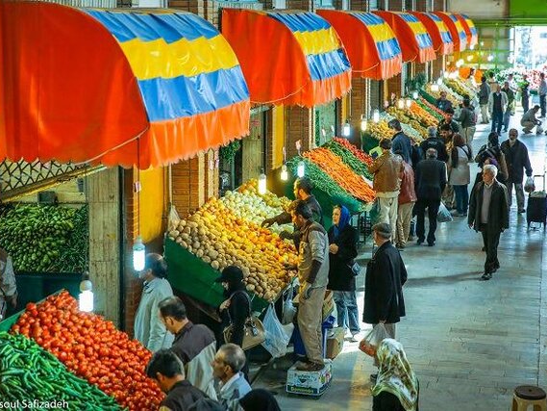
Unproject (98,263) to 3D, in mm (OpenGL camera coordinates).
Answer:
(-1935, -638, -11529)

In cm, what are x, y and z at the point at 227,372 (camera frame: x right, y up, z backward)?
(-33, -120, -748)

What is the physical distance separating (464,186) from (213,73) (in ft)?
38.5

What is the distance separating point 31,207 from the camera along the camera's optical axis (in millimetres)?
12845

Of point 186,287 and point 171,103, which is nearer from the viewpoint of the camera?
point 171,103

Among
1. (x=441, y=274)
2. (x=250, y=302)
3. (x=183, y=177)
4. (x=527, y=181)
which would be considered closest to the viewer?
(x=250, y=302)

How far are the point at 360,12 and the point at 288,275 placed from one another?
7648 mm

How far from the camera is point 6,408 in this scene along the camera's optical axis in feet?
25.3

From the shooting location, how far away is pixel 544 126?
35.1m

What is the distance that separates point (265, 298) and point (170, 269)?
1.17 meters

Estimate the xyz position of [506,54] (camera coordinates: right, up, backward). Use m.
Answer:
(9.65, 6.26, -43.06)

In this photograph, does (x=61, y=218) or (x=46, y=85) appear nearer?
(x=46, y=85)

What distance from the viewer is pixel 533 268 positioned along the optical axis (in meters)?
17.0

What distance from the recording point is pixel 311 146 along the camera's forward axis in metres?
19.3

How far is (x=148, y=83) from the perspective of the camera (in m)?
8.26

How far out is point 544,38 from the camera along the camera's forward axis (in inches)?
1964

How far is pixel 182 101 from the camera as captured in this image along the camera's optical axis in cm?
894

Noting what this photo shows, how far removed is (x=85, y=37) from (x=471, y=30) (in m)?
31.4

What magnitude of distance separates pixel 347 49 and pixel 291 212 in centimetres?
660

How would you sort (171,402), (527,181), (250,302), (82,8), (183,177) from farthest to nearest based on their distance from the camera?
1. (527,181)
2. (183,177)
3. (250,302)
4. (82,8)
5. (171,402)

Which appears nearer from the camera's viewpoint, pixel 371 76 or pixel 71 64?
pixel 71 64

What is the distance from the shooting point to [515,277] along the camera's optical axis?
1646cm

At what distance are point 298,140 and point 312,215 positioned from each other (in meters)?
6.00
